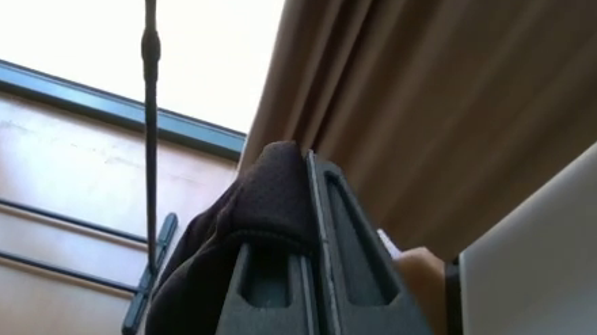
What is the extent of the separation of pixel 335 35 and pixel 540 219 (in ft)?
2.47

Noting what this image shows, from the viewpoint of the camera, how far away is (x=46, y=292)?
116.7 centimetres

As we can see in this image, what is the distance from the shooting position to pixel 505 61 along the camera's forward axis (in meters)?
0.95

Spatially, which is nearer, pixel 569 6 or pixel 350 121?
pixel 569 6

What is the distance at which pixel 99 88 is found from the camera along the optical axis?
62.99 inches

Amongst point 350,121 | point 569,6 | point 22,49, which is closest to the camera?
point 569,6

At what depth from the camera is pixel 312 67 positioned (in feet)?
3.36

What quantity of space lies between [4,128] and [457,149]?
145.7 cm

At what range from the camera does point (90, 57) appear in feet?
5.31

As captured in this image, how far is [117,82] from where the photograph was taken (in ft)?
5.35

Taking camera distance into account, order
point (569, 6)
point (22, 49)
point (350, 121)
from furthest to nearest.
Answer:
point (22, 49)
point (350, 121)
point (569, 6)

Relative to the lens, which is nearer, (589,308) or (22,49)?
(589,308)

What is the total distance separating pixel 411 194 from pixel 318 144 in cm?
38.2

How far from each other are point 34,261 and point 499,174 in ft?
4.37

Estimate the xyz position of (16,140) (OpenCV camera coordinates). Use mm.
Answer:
(-957, -94, 1427)

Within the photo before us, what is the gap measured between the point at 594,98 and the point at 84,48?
1584 mm

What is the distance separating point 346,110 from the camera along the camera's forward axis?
3.594 feet

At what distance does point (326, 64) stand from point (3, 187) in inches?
42.60

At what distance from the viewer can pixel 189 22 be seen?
4.548 feet

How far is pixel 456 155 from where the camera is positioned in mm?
1202

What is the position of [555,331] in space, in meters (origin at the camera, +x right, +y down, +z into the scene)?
(0.593, 0.380, 1.023)

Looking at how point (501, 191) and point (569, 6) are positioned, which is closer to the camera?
point (569, 6)

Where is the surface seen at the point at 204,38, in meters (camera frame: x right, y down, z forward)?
(-0.306, -0.417, 1.424)
